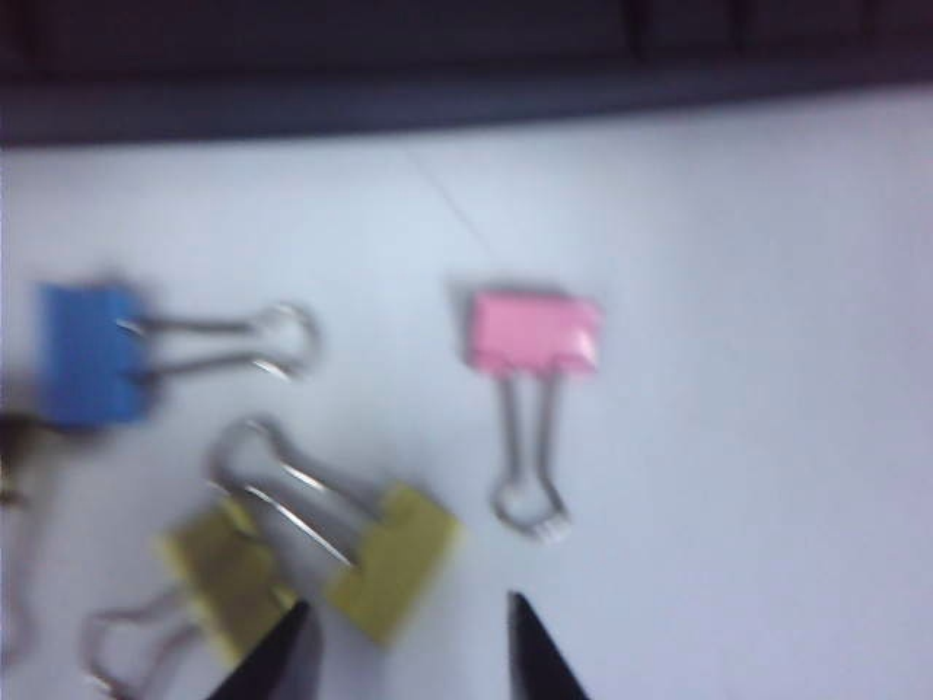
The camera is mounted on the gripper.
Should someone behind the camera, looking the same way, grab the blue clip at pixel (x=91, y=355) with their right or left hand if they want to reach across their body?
right

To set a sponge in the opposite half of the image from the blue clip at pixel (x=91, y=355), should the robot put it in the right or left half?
right

